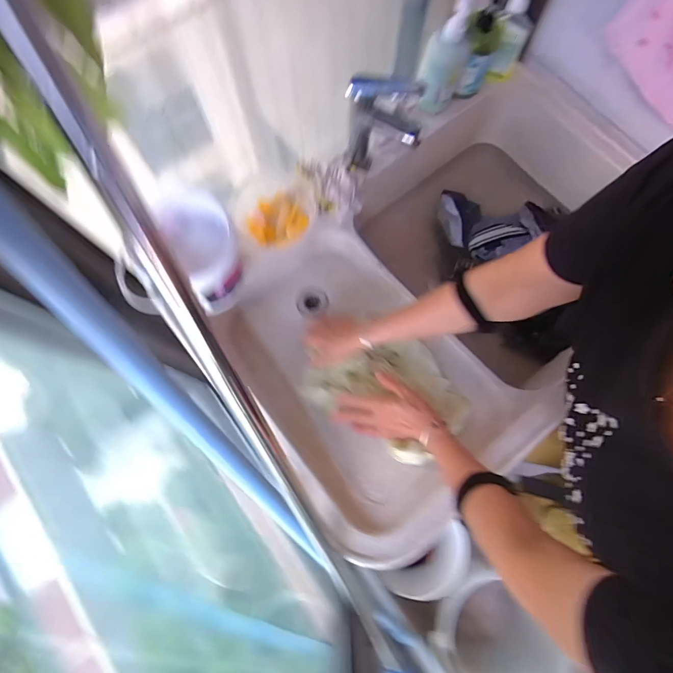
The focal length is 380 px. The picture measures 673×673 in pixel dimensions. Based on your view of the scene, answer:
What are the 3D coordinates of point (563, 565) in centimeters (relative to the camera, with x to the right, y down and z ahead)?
(18.6, 18.7, 31.2)

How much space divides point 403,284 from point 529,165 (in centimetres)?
40.2

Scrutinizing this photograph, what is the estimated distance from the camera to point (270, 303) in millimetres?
736

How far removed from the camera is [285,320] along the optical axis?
745 millimetres

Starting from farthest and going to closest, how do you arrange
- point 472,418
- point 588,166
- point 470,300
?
1. point 588,166
2. point 472,418
3. point 470,300

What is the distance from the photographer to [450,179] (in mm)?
854

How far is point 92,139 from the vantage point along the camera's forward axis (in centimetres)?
23.3

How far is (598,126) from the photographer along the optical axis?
0.709 metres

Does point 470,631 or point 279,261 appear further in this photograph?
point 470,631

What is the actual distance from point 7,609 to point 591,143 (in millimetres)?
965

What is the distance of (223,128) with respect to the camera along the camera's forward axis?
771mm

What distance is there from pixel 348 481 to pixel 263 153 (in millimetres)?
699

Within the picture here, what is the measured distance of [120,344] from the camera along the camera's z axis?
0.312 meters

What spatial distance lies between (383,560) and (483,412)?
0.274 m

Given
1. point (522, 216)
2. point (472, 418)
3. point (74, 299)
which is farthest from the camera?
point (522, 216)

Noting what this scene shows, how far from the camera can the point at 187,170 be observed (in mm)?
798

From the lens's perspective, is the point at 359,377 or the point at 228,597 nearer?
the point at 359,377

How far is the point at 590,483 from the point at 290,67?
2.711ft

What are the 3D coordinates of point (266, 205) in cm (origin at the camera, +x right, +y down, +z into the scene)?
(-12.4, -23.2, 67.4)

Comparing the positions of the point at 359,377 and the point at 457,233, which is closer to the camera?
the point at 359,377

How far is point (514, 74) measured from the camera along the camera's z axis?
73.0cm

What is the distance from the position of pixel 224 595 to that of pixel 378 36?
49.32 inches

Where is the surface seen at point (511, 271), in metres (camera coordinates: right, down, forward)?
(0.185, -0.069, 0.403)
